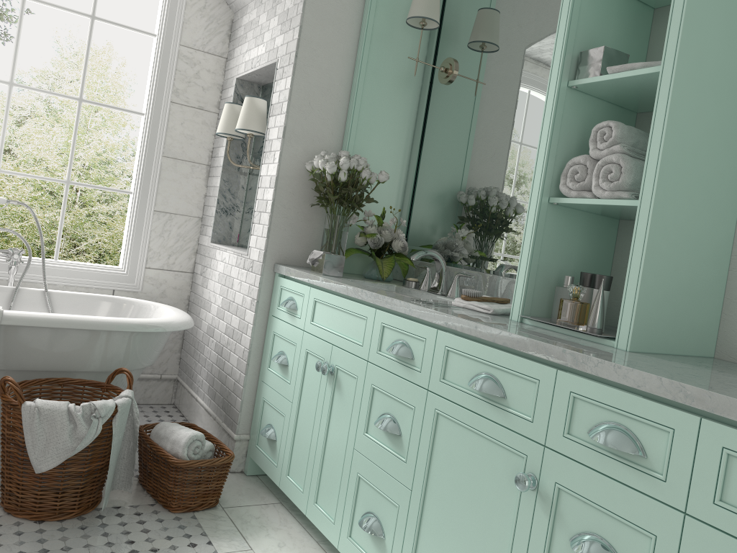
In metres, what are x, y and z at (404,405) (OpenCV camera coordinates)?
(0.13, 0.56, 2.29)

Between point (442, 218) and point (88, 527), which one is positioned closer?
point (88, 527)

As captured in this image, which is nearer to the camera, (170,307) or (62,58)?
(170,307)

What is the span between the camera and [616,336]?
1.90 meters

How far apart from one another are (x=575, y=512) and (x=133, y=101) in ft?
28.4

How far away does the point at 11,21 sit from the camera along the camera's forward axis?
26.5 feet

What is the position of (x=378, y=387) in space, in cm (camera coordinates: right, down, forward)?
(4, 53, 244)

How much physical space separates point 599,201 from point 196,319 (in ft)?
9.61

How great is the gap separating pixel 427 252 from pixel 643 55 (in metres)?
1.21

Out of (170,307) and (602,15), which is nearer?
(602,15)

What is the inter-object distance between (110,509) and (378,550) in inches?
49.6

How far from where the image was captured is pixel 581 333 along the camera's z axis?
6.65 feet

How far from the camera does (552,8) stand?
2.92 metres

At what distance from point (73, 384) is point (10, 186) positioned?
20.8 feet

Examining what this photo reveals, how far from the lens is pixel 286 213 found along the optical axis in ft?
11.3

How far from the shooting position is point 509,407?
185 cm

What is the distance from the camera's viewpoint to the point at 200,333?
4122 mm

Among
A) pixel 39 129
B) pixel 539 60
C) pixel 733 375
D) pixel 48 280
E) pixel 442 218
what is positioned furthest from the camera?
pixel 39 129

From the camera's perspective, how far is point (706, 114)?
76.5 inches

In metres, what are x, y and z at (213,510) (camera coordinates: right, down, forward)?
(-0.72, 1.20, 2.94)

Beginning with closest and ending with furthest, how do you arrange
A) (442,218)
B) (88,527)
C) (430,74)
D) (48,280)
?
1. (88,527)
2. (442,218)
3. (430,74)
4. (48,280)

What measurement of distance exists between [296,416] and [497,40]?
6.87 feet

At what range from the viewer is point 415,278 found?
353 cm
